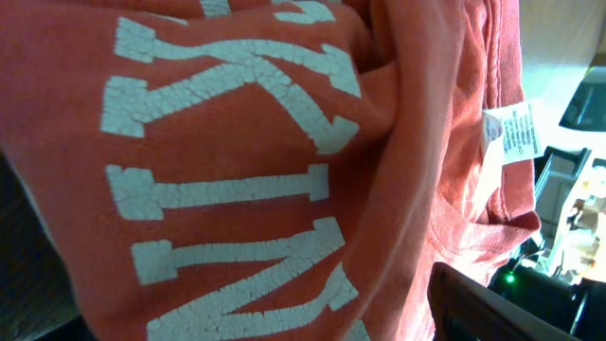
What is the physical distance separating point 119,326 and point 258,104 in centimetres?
5.2

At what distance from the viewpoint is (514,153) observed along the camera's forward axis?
147 millimetres

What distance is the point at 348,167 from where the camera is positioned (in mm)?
73

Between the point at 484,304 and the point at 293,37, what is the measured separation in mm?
72

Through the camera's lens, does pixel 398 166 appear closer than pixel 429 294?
Yes

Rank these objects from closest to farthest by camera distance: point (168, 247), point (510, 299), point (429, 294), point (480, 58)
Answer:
1. point (168, 247)
2. point (429, 294)
3. point (480, 58)
4. point (510, 299)

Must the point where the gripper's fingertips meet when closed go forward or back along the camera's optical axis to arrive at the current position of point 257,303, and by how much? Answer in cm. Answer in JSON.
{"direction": "back", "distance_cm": 2.9}

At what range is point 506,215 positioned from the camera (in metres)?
0.189

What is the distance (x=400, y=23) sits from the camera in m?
0.074

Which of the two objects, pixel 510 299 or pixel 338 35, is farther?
pixel 510 299

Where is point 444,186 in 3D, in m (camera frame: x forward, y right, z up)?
(0.139, 0.064, -0.007)

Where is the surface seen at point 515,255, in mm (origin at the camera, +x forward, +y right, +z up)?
(370, 257, -103)

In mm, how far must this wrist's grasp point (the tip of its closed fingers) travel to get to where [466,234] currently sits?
112

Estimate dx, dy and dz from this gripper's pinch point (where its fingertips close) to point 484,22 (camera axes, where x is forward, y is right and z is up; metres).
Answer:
(0.029, 0.075, 0.094)

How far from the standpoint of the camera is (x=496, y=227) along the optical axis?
185 mm

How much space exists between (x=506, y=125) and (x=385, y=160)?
10.1 cm

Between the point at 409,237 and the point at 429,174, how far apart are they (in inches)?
0.66

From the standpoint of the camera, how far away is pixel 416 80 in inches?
2.86

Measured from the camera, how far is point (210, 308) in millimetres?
64

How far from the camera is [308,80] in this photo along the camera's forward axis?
0.211 ft

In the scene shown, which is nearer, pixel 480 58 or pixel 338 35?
pixel 338 35

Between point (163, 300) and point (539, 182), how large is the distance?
1.772ft

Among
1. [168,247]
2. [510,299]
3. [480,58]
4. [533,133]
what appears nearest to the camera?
[168,247]

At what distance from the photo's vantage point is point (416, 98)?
7.2 cm

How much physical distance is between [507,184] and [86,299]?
19.1 centimetres

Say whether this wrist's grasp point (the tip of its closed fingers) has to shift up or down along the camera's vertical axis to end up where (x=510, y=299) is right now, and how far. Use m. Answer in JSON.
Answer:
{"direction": "down", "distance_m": 0.116}

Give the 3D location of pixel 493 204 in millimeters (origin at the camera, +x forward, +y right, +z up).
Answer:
(177, 110, -19)
